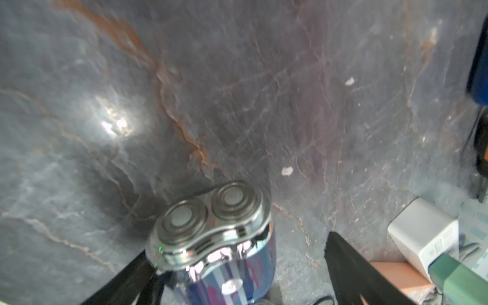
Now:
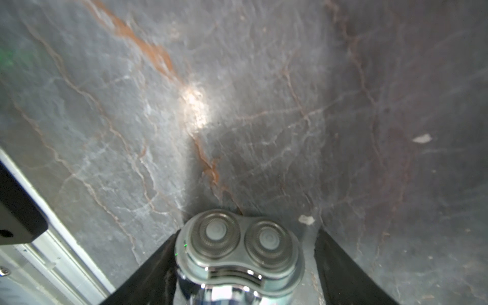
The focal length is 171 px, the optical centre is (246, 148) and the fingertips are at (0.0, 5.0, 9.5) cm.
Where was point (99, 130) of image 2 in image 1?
[44, 139]
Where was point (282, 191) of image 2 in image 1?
[265, 151]
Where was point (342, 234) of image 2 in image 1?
[314, 174]
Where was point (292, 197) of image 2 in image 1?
[274, 154]
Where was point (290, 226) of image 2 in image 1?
[276, 181]
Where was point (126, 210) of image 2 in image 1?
[100, 233]
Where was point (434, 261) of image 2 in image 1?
[368, 171]
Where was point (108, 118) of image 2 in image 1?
[57, 120]
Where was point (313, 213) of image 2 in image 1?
[291, 163]
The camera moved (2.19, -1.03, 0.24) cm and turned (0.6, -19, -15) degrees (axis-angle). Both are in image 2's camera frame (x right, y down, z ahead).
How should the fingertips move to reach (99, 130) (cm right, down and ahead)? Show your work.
Same point in image 1: (44, 139)
Lens distortion: small
Without the rotation = (44, 139) rotated by (-0.6, 19, 15) degrees = (150, 110)
Shift in x = 150 - 99 = 51 px
Pixels from centre = 150 - 246 = -96 px
Depth = (focal length * move right - pixels from centre * move ahead) / shift = (171 * 2.19 - (-96) * 0.24) / 51 = (374.49 - (-23.04)) / 51 = 397.53 / 51 = 7.8 cm
Right of the camera = (x - centre x) * depth / focal length = (99 - 246) * 7.8 / 171 = -6.7 cm
Down from the camera = (y - centre y) * depth / focal length = (130 - 148) * 7.8 / 171 = -0.8 cm
Offset = (right, down, depth) - fingertips = (-6.7, -0.8, 7.8) - (0.0, 5.0, 9.5) = (-6.7, -5.8, -1.7) cm
Would closing now pinch that exact spot? no
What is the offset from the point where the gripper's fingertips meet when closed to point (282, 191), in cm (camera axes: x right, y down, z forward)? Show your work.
Same point in image 1: (265, 151)
Lens distortion: small
Without the rotation = (265, 151) rotated by (-0.6, 19, 15) degrees = (324, 166)
Shift in x = 324 - 282 = 42 px
Pixels from centre = 324 - 246 = 78 px
Depth = (focal length * move right - pixels from centre * move ahead) / shift = (171 * 2.19 - 78 * 0.24) / 42 = (374.49 - 18.72) / 42 = 355.77 / 42 = 8.5 cm
Right of the camera = (x - centre x) * depth / focal length = (282 - 246) * 8.5 / 171 = 1.8 cm
Down from the camera = (y - centre y) * depth / focal length = (191 - 148) * 8.5 / 171 = 2.1 cm
Offset = (right, down, depth) - fingertips = (1.8, 2.1, 8.5) - (0.0, 5.0, 9.5) = (1.8, -2.9, -1.0) cm
Would closing now pinch that exact spot? no
